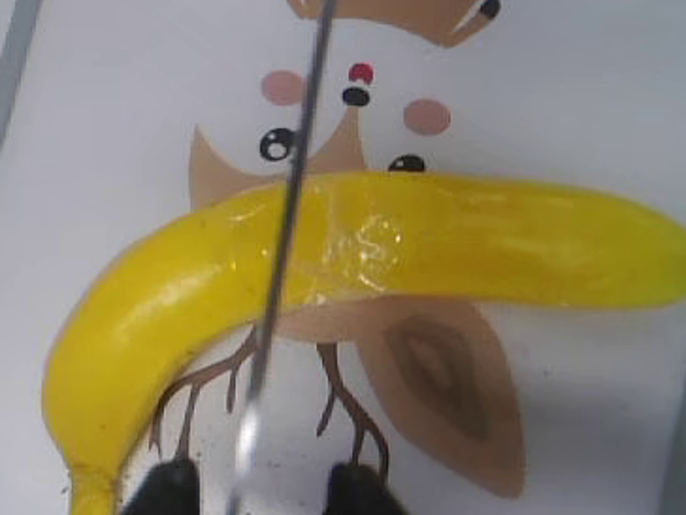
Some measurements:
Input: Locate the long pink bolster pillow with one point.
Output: I'd need a view that shows the long pink bolster pillow, and this one doesn't.
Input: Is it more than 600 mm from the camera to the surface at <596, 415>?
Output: No
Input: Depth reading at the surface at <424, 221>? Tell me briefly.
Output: In this image, the depth of the surface at <424, 221> is roughly 244 mm.
